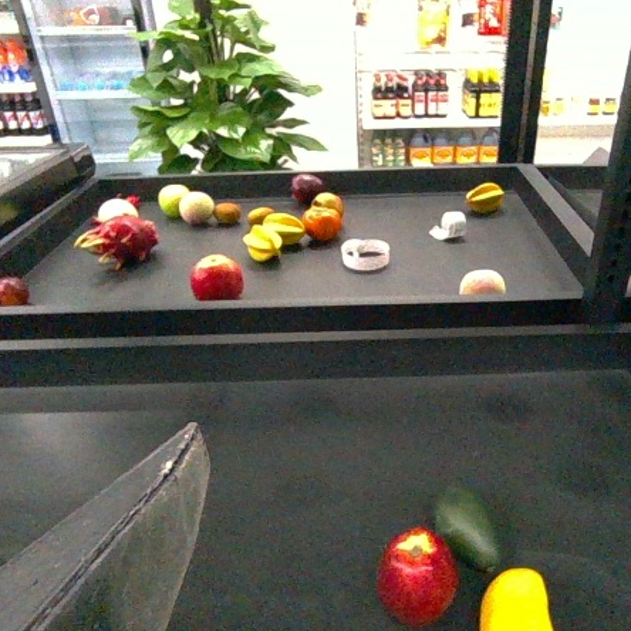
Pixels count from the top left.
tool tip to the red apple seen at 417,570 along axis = 9.5 inches
